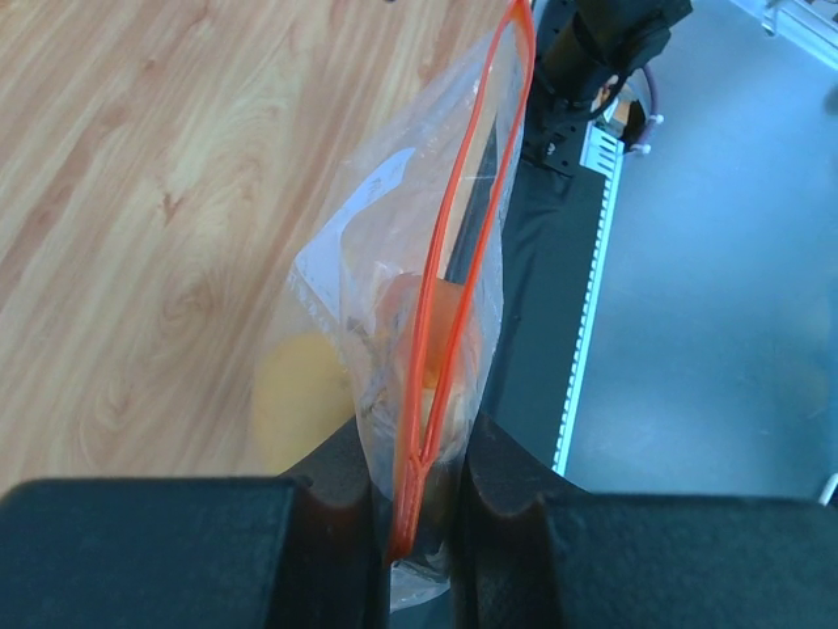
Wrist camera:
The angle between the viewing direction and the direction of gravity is 23 deg.
